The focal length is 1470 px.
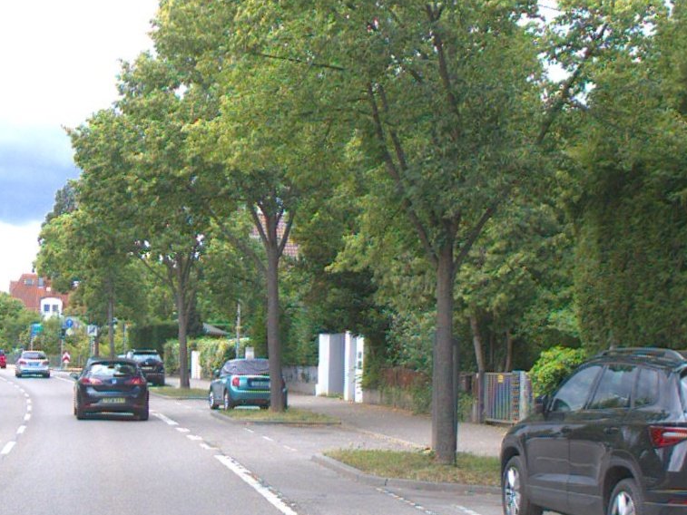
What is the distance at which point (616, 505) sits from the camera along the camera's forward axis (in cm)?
1177

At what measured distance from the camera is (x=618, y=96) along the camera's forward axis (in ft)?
64.7

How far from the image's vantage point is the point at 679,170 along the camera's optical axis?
20.5m

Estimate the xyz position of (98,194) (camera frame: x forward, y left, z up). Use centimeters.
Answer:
(3613, 607, 152)

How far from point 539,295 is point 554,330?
79cm

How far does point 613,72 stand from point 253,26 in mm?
4515

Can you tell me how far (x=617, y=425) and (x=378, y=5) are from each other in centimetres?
589

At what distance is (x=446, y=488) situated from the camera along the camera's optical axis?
57.6ft

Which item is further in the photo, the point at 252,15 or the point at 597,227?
the point at 597,227

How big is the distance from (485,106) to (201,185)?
21000mm

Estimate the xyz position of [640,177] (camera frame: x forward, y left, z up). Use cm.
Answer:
(2202, -424, 109)

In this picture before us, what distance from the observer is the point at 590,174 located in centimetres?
1950

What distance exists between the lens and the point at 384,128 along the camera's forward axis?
20.2 metres

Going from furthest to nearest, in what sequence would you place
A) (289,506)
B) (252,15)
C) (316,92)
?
(316,92) > (252,15) > (289,506)

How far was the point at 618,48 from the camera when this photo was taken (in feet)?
64.0

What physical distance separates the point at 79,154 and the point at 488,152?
20185mm

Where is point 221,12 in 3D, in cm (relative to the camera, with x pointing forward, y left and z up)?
(1767, 146, 279)

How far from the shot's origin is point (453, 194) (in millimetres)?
17251

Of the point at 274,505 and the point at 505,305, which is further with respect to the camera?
the point at 505,305

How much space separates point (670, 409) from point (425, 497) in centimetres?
563

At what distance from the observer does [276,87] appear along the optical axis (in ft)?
63.5

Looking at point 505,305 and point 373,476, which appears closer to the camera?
point 373,476

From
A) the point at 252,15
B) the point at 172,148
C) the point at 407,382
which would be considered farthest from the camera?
the point at 407,382
